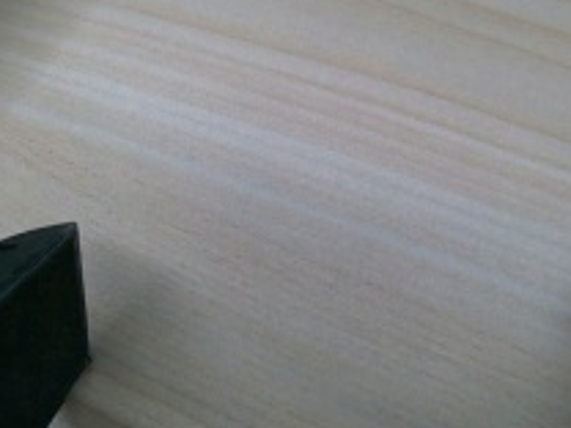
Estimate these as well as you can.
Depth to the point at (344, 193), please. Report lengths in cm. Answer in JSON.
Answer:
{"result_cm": 10.9}
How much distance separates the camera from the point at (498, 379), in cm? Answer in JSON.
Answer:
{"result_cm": 9.3}
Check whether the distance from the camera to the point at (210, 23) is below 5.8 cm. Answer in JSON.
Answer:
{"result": false}
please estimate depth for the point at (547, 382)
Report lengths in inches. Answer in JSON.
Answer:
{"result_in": 3.6}
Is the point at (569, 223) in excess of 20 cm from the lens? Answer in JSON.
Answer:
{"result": false}
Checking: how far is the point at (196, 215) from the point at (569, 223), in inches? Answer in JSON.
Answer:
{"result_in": 2.6}
